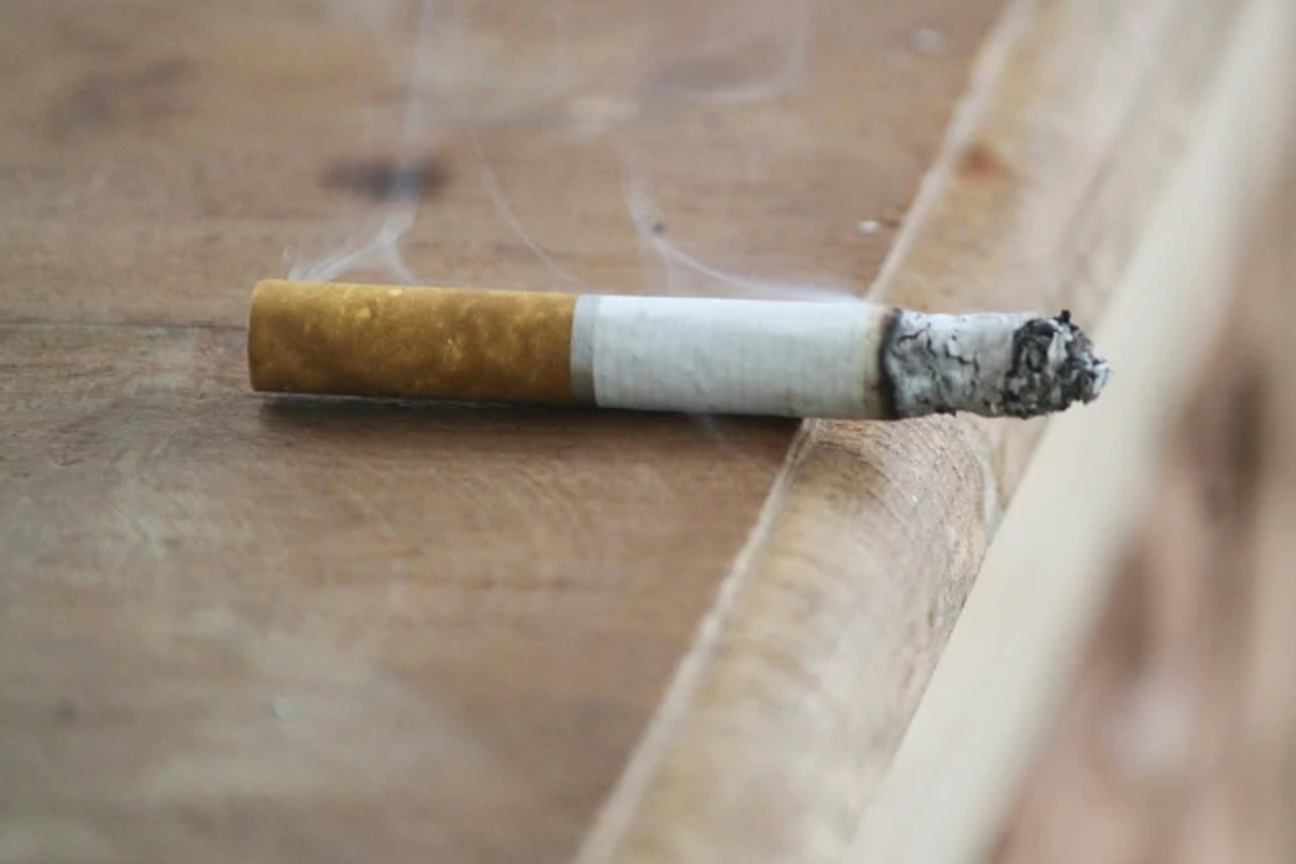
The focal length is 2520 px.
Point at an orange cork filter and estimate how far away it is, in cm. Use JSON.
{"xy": [410, 342], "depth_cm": 18.3}
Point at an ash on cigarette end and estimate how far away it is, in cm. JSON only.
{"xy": [987, 364], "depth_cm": 17.4}
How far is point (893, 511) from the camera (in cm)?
17.6
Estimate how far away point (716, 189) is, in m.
0.210
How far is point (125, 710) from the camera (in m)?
0.163
